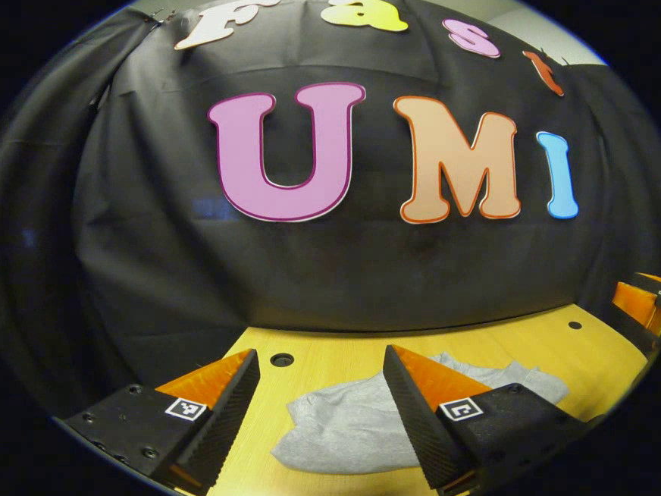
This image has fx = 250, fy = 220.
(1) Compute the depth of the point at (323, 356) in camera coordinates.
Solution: About 51.1 cm
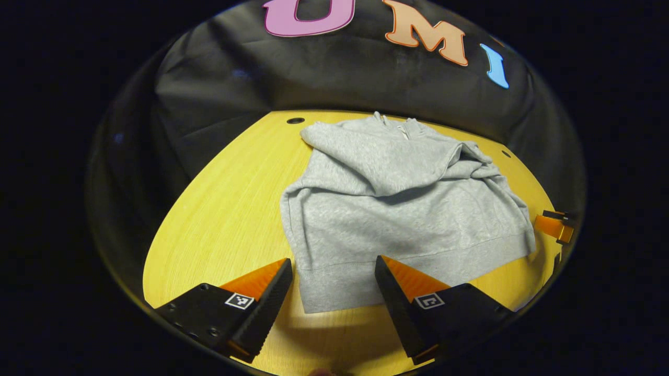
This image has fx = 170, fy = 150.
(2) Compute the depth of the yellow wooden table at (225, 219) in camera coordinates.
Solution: About 19.1 cm
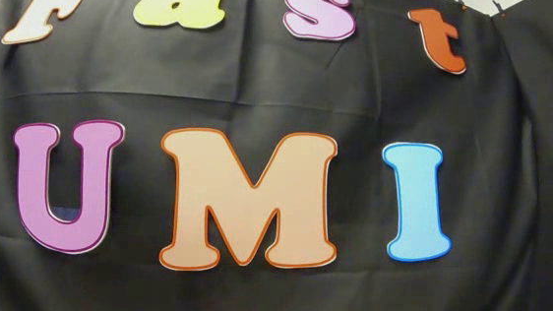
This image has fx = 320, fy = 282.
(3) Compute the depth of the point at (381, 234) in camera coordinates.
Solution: About 67.1 cm
